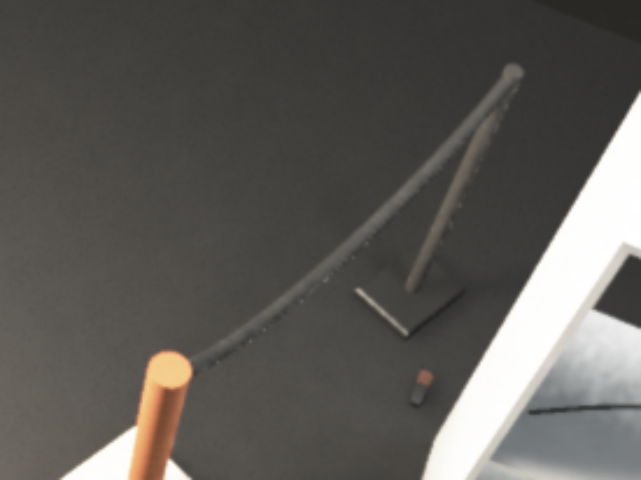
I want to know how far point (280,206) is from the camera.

1.25 m

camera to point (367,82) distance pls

1.40 m

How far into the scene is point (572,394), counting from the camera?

0.87 m

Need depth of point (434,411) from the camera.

1.13 m

